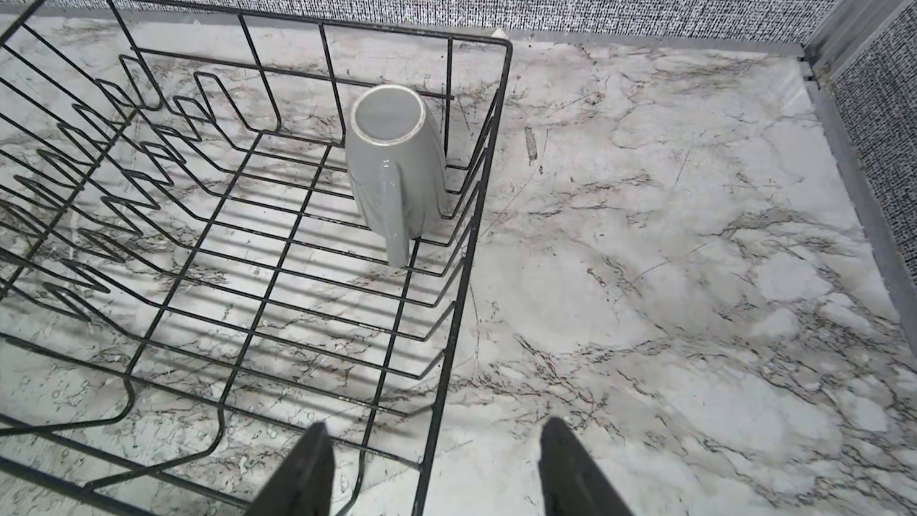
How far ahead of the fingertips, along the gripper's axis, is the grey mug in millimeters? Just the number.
201
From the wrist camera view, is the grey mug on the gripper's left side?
yes
